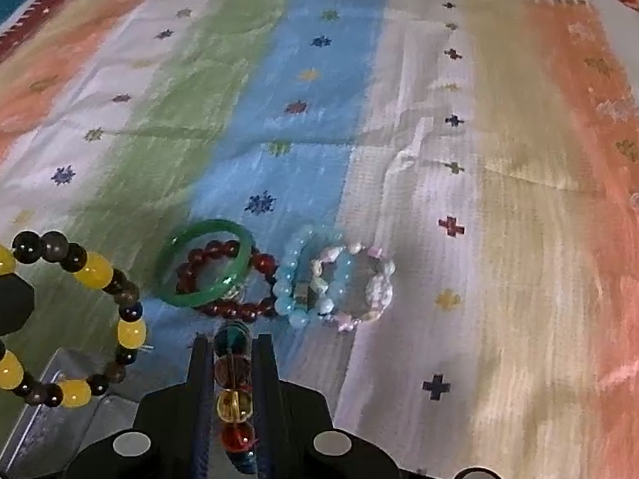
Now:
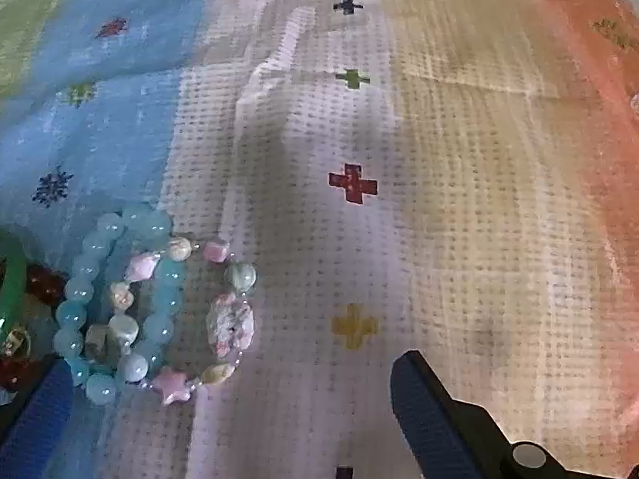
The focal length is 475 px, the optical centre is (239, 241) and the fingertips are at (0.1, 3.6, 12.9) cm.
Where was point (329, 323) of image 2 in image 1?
[433, 299]
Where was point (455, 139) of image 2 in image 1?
[510, 209]
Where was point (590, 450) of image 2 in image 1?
[580, 395]
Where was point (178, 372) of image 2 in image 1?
[347, 314]
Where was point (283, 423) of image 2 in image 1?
[404, 349]
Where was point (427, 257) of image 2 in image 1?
[489, 272]
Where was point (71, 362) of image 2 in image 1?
[282, 301]
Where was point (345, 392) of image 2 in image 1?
[439, 337]
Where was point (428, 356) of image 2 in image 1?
[487, 325]
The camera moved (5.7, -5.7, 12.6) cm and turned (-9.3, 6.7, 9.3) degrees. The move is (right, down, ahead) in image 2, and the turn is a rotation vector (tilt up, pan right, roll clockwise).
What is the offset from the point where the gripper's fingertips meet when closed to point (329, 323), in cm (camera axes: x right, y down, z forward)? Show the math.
Match in image 1: (433, 299)
Lens distortion: large, but it has little effect on this depth
Corrected for the turn = (433, 299) rotated by (9.3, -6.7, -9.3) degrees = (371, 195)
Disparity in y = 195 − 323 = -128 px
Pixels from centre = 195 − 241 = -46 px
Depth = (focal length × move down − pixels from centre × move ahead) / disparity = (475 × (-5.7) − (-46) × 12.6) / (-128) = (-2707.5 − (-579.6)) / (-128) = -2127.9 / (-128) = 16.6 cm
Right of the camera = (x − centre x) × depth / focal length = (329 − 239) × 16.6 / 475 = 3.1 cm
Down from the camera = (y − centre y) × depth / focal length = (323 − 241) × 16.6 / 475 = 2.9 cm
Offset = (right, down, depth) − fingertips = (3.1, 2.9, 16.6) − (0.1, 3.6, 12.9) = (3.0, -0.7, 3.7) cm
If I closed now, would that point be between the fingertips? no
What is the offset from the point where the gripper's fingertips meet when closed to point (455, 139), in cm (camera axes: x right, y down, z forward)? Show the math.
Match in image 1: (510, 209)
Lens distortion: too large to triangulate
Estimated depth ≈ 18.8 cm
Right of the camera ≈ 9.4 cm
Down from the camera ≈ -4.5 cm
Offset = (right, down, depth) − fingertips = (9.4, -4.5, 18.8) − (0.1, 3.6, 12.9) = (9.3, -8.1, 5.9) cm
If I closed now, would that point be between the fingertips? no
